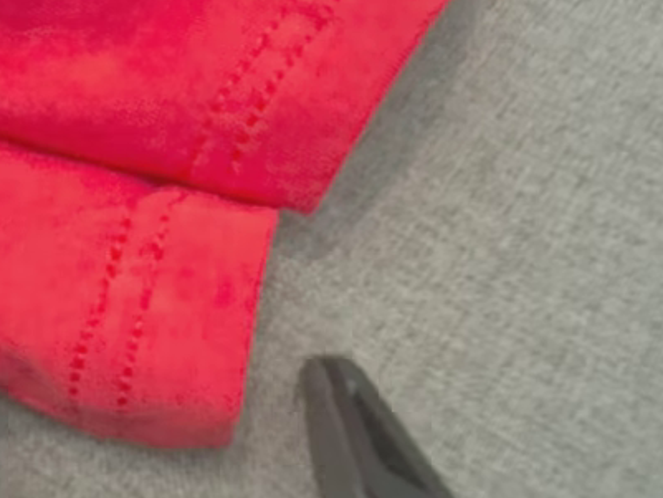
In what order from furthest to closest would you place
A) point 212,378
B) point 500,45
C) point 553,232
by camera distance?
point 500,45, point 553,232, point 212,378

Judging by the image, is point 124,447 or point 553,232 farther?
point 553,232

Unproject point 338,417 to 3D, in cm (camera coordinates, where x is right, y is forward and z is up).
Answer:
(0.1, 9.1, -1.9)

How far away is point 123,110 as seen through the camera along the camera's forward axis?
0.105 meters

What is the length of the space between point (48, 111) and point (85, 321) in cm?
3.4

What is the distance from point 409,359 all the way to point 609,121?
5.2 centimetres

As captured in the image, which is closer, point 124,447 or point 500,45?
point 124,447

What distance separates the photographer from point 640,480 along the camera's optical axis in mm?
103

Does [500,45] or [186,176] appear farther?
[500,45]

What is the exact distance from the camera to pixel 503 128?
13.2cm

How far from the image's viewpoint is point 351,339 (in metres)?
0.108

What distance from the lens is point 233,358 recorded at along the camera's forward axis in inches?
3.58

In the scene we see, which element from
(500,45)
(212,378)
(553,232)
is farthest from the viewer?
(500,45)

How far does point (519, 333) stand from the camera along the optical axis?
0.366 feet

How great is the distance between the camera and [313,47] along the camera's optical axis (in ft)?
0.350

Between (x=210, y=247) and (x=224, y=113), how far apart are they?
18 millimetres

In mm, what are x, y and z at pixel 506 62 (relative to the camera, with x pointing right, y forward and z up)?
(26, 141, 29)

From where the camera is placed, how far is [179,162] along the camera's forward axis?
105mm

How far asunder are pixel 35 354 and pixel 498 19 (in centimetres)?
9.7

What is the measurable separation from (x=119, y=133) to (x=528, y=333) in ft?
0.190

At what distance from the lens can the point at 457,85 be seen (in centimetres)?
13.7

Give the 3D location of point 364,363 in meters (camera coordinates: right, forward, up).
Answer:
(0.004, 0.106, -0.014)
